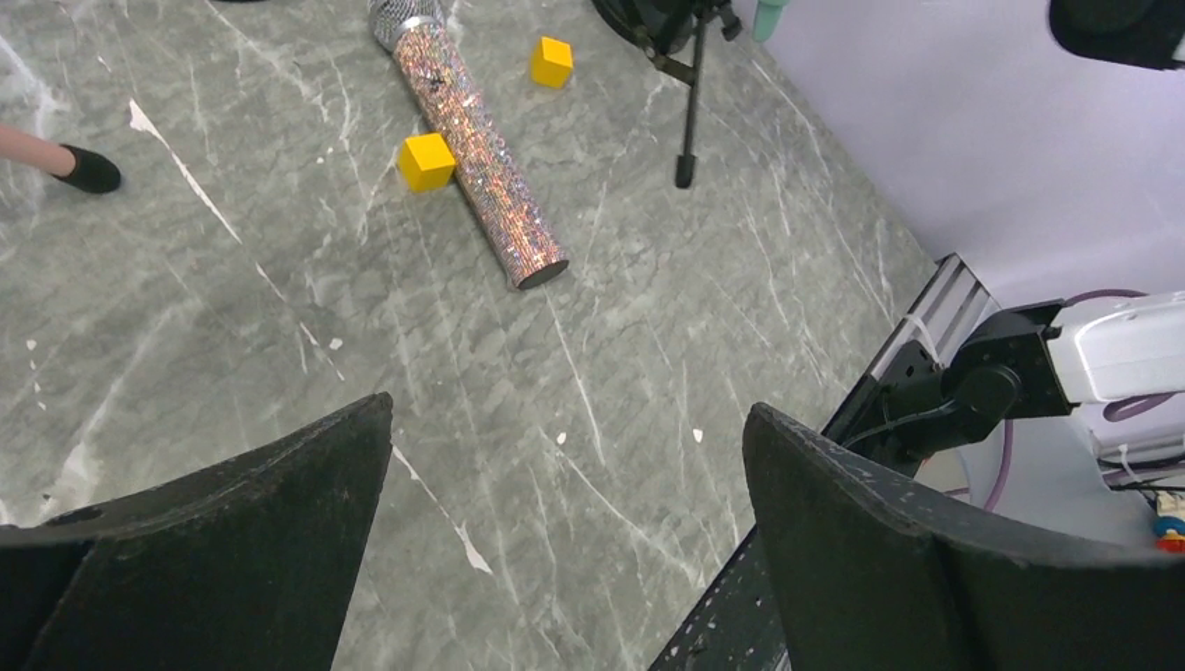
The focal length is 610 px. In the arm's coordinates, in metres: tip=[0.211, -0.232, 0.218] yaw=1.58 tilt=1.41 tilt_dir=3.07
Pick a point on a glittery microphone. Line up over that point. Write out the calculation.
Glittery microphone: at (516, 215)
Going straight down, the gripper lands at: (394, 540)
Error right in the picture ≈ 0.035 m
Error up in the picture ≈ 0.194 m
Picture right, in the arm's axes = (cos(yaw), sin(yaw)) = (cos(1.58), sin(1.58)) = (-0.009, 1.000)
Picture up, in the arm's axes = (-sin(yaw), cos(yaw)) = (-1.000, -0.009)
Move = error right × picture right + error up × picture up = 0.035 × (-0.009, 1.000) + 0.194 × (-1.000, -0.009) = (-0.194, 0.033) m
New position = tip + move = (0.211, -0.232) + (-0.194, 0.033) = (0.017, -0.199) m
Distance to move = √((-0.194)² + 0.033²) = 0.197 m
Lined up already (within 0.02 m)? 0.197 ≥ 0.02, so no
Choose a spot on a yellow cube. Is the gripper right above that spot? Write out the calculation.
Yellow cube: at (425, 161)
Going straight down, the gripper lands at: (394, 540)
Error right in the picture ≈ -0.025 m (as if seen from straight overhead; perspective puts the point's pixel right of the landing spot)
Error up in the picture ≈ 0.220 m
Picture right, in the arm's axes = (cos(yaw), sin(yaw)) = (cos(1.58), sin(1.58)) = (-0.009, 1.000)
Picture up, in the arm's axes = (-sin(yaw), cos(yaw)) = (-1.000, -0.009)
Move = error right × picture right + error up × picture up = -0.025 × (-0.009, 1.000) + 0.220 × (-1.000, -0.009) = (-0.220, -0.027) m
New position = tip + move = (0.211, -0.232) + (-0.220, -0.027) = (-0.009, -0.259) m
Distance to move = √((-0.220)² + (-0.027)²) = 0.222 m
Lined up (within 0.02 m)? 0.222 ≥ 0.02, so no
